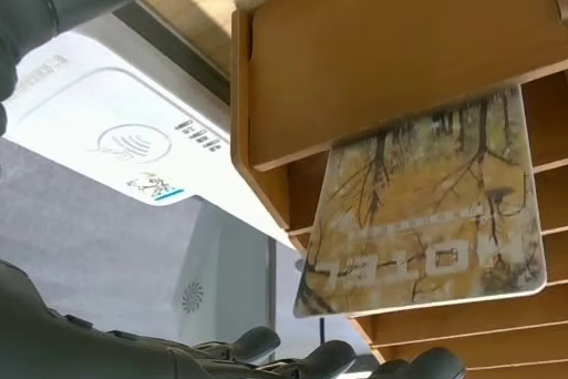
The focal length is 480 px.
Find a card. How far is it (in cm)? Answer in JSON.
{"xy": [424, 204], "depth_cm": 11.4}
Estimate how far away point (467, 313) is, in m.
0.201
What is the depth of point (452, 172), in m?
0.114
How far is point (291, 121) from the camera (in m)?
0.151
